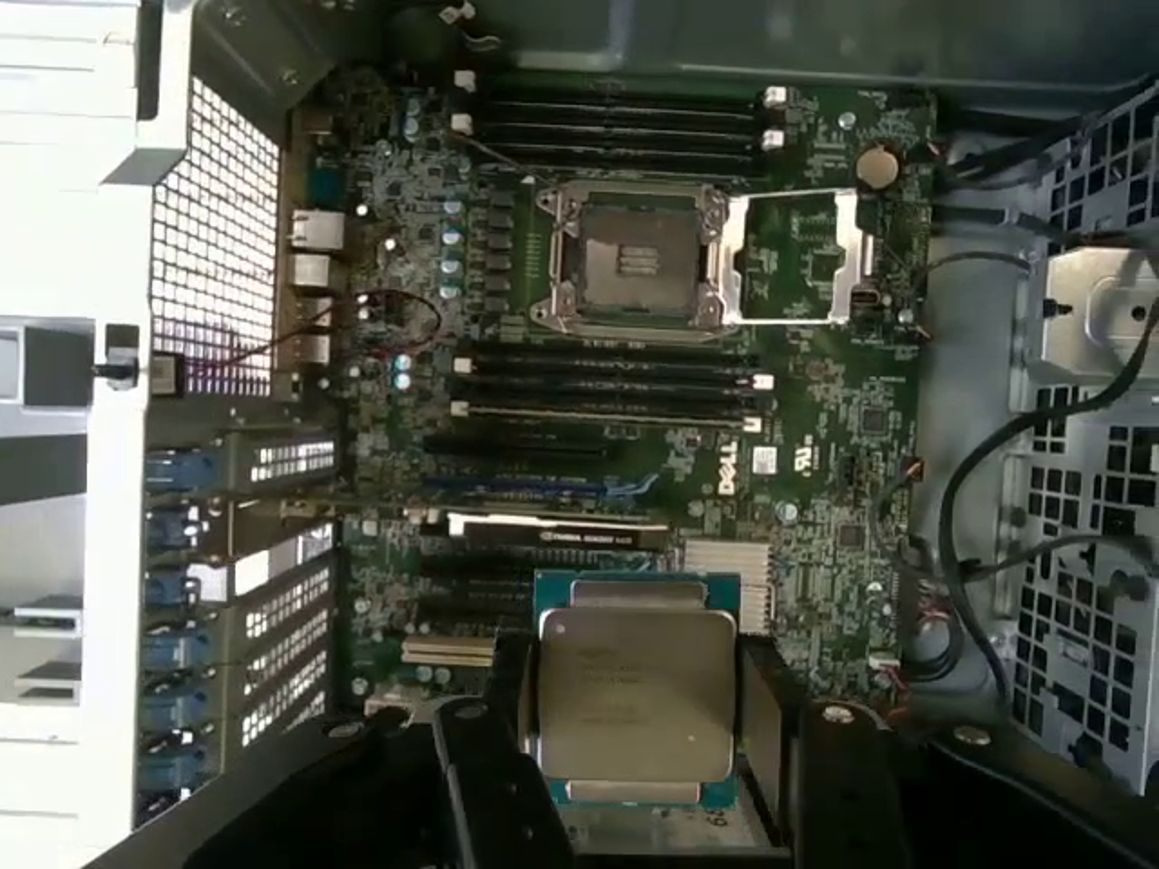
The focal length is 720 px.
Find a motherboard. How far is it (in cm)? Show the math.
Pixel: (634, 343)
Endpoints: (329, 385), (915, 398)
Span in pixels = sqrt((915 - 329)^2 + (398 - 385)^2) = 586 px
Real span: about 29.4 cm
Distance from the camera = focal length * real span / span in pixels = 720 * 29.4 / 586 = 36.1 cm
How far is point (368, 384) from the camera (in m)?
0.358
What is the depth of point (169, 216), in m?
0.238
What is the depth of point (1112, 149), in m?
0.319
